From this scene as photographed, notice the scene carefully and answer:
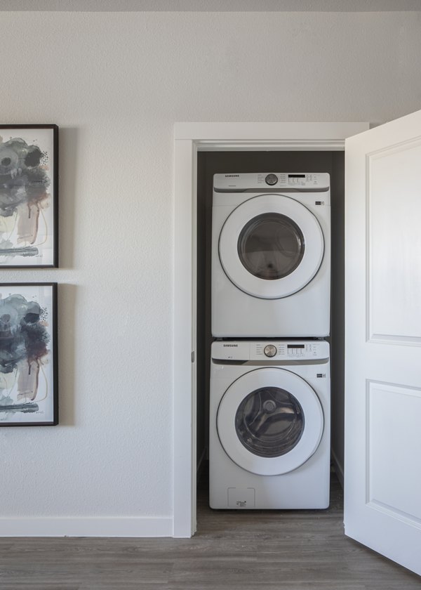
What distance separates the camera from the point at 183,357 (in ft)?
7.01

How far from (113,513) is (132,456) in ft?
0.97

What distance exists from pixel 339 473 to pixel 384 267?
1549 millimetres

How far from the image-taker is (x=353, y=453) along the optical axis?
6.81 feet

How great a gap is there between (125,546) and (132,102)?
6.89 feet

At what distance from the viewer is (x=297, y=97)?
7.01ft

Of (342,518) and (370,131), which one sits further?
(342,518)

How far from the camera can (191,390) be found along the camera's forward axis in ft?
7.07

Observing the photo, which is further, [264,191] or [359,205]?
[264,191]

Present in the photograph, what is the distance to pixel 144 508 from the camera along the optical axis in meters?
2.16

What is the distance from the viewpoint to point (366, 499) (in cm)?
201

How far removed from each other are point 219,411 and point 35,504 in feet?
3.30

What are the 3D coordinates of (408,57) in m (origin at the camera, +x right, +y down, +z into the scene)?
(0.94, -1.13, 2.12)

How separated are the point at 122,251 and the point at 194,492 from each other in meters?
1.23

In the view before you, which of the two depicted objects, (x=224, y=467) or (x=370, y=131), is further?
(x=224, y=467)

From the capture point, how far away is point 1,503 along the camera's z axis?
7.10ft

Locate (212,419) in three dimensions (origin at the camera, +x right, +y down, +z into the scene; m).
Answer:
(0.01, 0.67, 2.39)

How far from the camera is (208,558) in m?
1.97

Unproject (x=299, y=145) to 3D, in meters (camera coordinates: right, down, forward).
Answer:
(0.43, -0.72, 2.15)

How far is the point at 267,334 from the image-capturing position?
7.87 feet

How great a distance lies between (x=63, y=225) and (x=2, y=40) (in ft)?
3.07
